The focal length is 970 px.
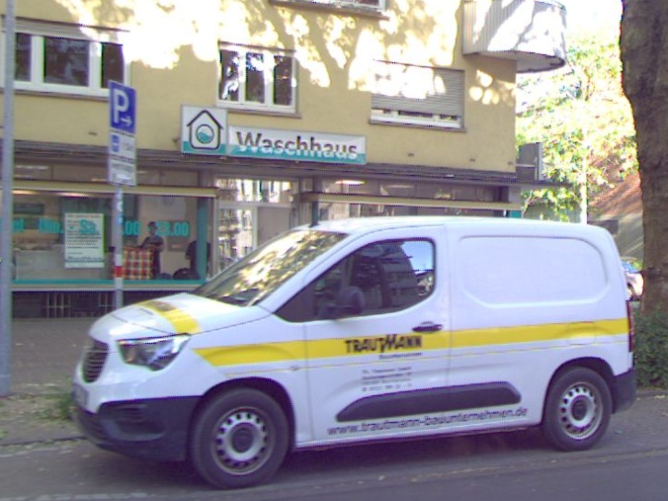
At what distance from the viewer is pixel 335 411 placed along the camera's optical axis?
673 cm

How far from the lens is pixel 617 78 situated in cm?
1121

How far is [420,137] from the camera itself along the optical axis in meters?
21.9

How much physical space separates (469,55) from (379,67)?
2332 millimetres

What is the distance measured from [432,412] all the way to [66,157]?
44.4 ft

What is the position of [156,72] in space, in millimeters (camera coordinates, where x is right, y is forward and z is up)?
(-3449, 19653, 3383)

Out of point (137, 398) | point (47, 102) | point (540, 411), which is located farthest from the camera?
point (47, 102)

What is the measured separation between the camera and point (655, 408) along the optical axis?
9182 millimetres

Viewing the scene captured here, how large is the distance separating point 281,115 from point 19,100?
5.11 m

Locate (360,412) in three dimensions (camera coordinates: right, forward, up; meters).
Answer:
(0.19, 6.81, -1.09)

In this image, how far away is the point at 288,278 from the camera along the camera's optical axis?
6693mm

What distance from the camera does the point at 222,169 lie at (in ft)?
67.8

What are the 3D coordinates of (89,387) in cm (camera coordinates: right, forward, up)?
(-156, 651, -86)

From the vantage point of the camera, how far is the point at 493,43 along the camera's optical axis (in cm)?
2171

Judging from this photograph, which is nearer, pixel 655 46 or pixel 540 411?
pixel 540 411

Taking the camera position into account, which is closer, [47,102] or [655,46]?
[655,46]

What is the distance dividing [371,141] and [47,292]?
24.3ft

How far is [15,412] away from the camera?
9.14 metres

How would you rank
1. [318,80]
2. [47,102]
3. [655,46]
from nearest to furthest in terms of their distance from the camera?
[655,46], [47,102], [318,80]

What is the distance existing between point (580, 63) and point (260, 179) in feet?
83.4

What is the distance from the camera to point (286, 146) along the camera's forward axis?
19.9m

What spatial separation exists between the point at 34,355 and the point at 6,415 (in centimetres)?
446

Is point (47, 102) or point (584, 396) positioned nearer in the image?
point (584, 396)
